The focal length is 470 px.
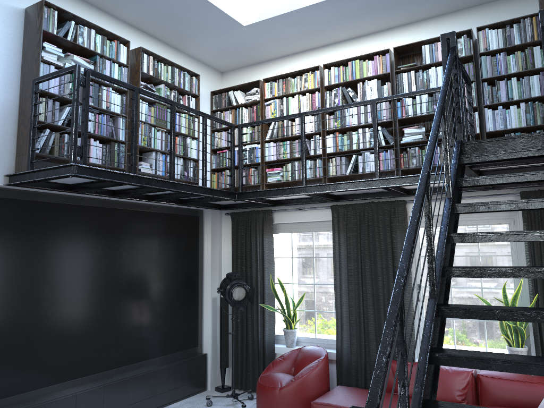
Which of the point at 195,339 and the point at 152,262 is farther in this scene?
the point at 195,339

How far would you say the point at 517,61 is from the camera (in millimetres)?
4787

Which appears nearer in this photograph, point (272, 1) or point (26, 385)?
point (26, 385)

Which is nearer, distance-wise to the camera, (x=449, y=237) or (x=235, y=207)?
(x=449, y=237)

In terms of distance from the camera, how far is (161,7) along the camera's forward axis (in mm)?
5239

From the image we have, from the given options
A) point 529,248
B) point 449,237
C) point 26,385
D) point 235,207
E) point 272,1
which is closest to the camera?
point 449,237

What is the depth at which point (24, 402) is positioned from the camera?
4.27m

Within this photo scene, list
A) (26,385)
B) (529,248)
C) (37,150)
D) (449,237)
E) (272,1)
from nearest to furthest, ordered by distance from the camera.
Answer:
(449,237) → (37,150) → (26,385) → (529,248) → (272,1)

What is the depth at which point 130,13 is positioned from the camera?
537cm

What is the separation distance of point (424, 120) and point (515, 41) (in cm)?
119

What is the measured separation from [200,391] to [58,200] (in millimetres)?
3167

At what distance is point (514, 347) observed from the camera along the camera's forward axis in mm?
4708

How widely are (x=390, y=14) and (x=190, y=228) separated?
3703 millimetres

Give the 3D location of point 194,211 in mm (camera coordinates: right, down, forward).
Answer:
(-1075, 367, 6503)

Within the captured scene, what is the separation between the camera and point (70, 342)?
4.73 metres

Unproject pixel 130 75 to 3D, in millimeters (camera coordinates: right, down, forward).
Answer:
(-1620, -1252, 5386)

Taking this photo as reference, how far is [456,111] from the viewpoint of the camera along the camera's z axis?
3.21m

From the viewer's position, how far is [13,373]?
422 centimetres

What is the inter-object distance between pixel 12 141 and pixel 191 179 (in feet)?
7.11

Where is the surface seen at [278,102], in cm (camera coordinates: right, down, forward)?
(8, -110, 626)

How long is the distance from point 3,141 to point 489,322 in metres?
5.12

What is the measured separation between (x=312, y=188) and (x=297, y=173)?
91cm

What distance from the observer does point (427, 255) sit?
7.32 ft
